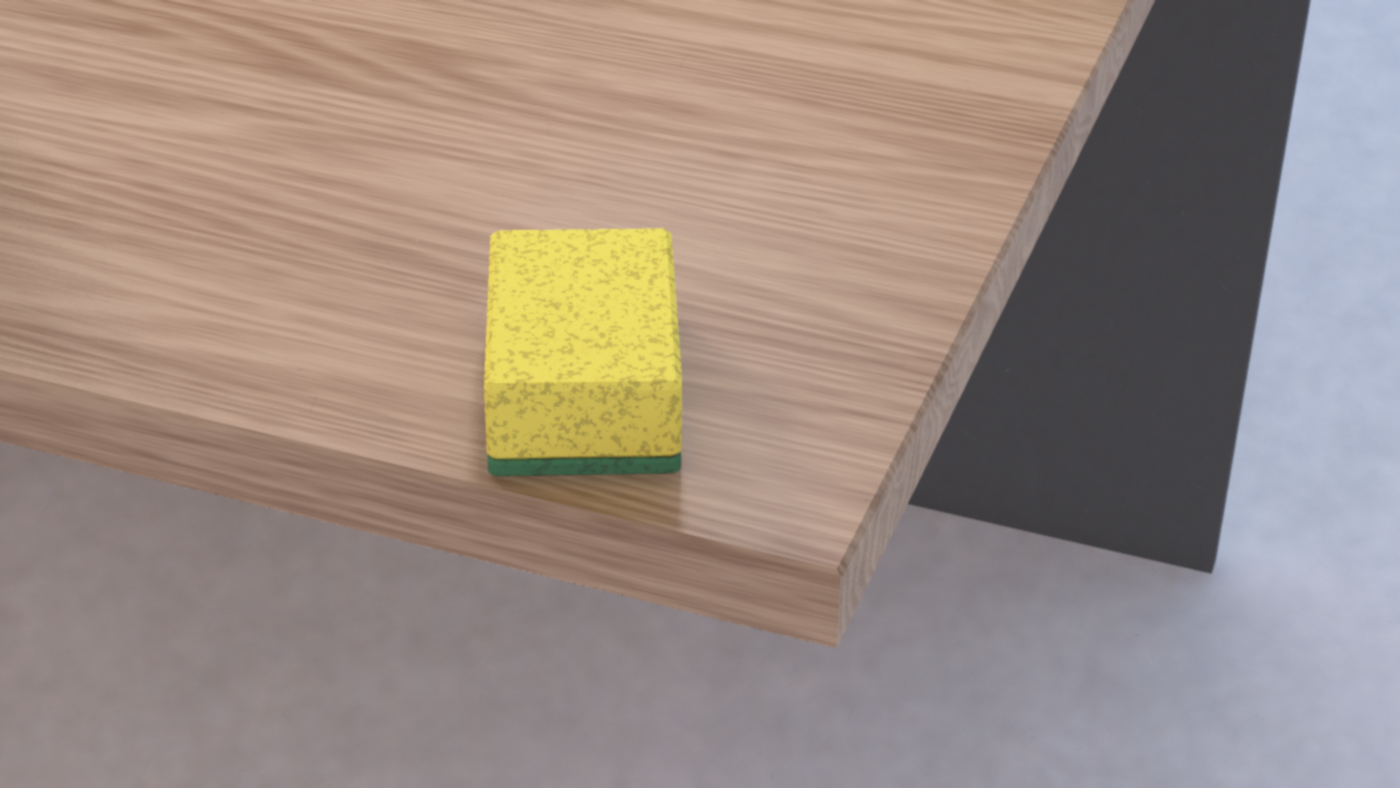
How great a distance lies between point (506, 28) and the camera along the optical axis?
1.017 m

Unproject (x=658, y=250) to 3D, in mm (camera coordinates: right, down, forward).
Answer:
(-13, -46, 817)

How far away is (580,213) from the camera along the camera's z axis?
2.955 feet

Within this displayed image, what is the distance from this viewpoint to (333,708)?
6.337ft

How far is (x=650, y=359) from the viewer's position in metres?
0.765

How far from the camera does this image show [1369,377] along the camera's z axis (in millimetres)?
2317

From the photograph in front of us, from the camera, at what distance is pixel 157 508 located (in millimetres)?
2131

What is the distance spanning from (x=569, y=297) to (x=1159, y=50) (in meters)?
1.135

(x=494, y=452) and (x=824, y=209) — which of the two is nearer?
(x=494, y=452)

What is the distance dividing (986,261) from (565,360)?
18.4 centimetres

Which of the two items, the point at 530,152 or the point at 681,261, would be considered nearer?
the point at 681,261

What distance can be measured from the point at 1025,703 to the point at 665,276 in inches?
47.45

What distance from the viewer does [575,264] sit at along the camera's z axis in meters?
0.809

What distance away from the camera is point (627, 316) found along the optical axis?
0.785 metres

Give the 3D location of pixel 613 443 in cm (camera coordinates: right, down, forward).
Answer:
(-2.6, 1.5, 76.6)

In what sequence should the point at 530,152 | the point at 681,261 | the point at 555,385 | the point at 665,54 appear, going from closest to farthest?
the point at 555,385
the point at 681,261
the point at 530,152
the point at 665,54

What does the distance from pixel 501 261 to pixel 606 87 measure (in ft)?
0.612
